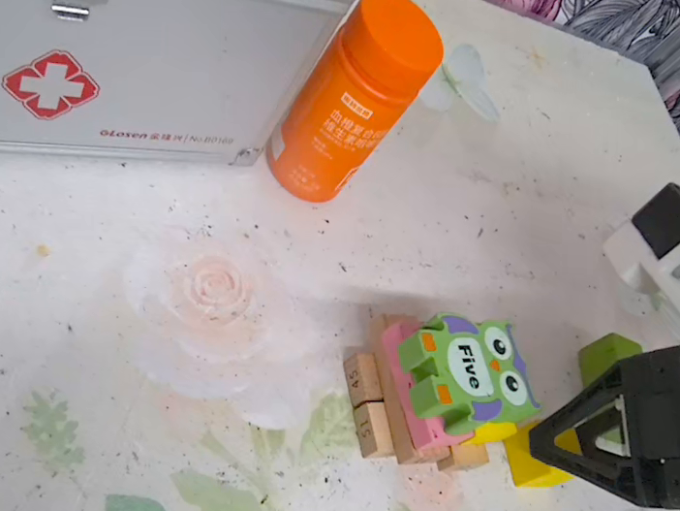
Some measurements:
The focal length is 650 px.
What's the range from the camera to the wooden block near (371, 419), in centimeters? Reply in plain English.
The picture puts the wooden block near (371, 419) at a depth of 34 centimeters.

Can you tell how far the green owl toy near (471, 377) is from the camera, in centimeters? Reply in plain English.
The distance from the camera to the green owl toy near (471, 377) is 32 centimeters.

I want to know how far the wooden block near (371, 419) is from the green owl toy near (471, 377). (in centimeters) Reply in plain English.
As the crow flies, the wooden block near (371, 419) to the green owl toy near (471, 377) is 6 centimeters.

